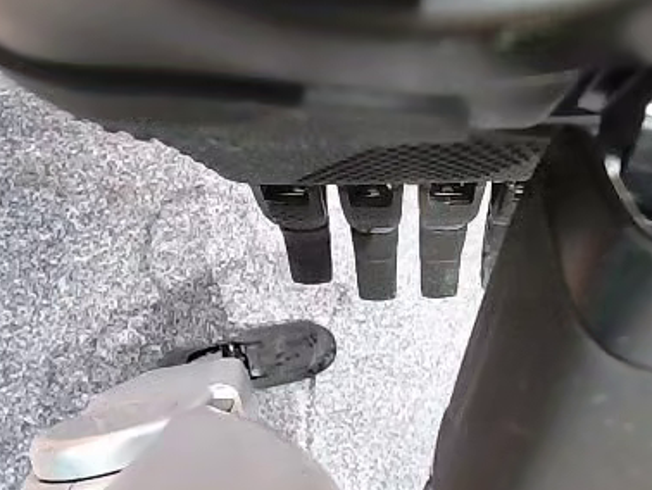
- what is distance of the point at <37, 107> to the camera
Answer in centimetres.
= 61.5
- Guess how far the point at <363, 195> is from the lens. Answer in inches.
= 5.1
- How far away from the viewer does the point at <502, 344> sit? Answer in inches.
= 2.4
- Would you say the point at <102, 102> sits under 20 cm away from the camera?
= yes
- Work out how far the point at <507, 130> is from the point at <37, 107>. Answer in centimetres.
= 64.0
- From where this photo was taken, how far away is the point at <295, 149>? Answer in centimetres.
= 7.4
